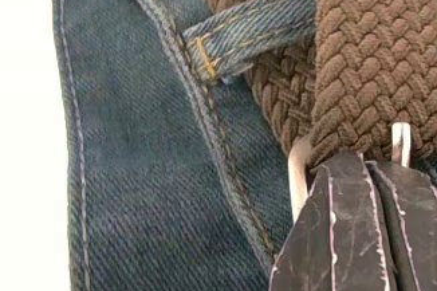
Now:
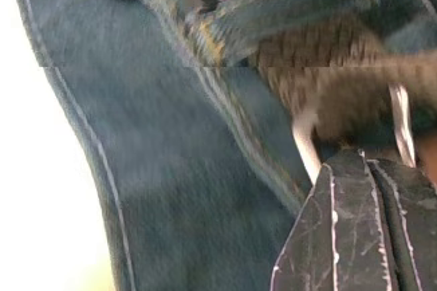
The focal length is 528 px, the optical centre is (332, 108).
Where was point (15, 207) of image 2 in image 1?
out of view
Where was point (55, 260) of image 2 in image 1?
[23, 282]
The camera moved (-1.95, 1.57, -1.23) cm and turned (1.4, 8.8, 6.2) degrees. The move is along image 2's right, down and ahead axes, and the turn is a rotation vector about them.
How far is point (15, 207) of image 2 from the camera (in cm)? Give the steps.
Match in image 1: out of view, so can't triangulate
Estimated depth ≈ 12.1 cm
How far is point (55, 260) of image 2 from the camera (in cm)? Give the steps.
Match in image 1: (23, 282)
Lens distortion: too large to triangulate
Estimated depth ≈ 11.5 cm
